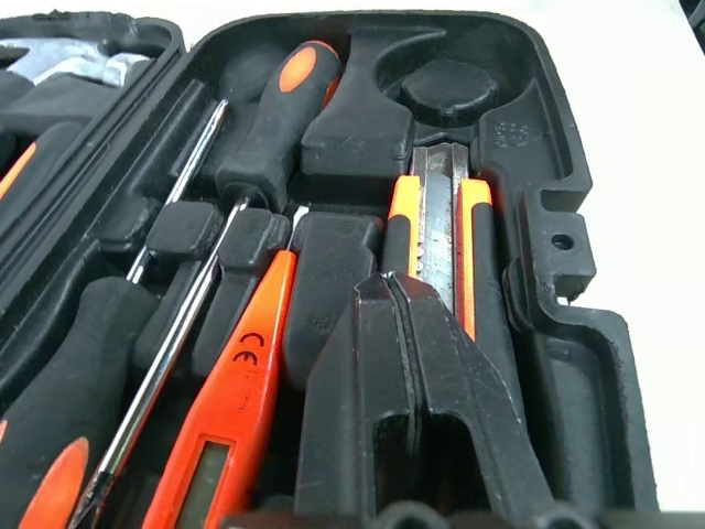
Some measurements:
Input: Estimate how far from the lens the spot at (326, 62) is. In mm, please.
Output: 156mm from the camera.
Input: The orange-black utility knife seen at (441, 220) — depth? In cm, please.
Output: I'd say 11.5cm.
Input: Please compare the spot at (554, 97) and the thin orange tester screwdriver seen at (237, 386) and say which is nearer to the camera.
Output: The thin orange tester screwdriver seen at (237, 386).
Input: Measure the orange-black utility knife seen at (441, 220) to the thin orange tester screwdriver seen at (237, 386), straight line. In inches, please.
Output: It's about 2.6in.
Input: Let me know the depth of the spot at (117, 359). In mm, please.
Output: Close to 98mm.
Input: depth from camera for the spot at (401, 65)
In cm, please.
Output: Maybe 15.8cm.
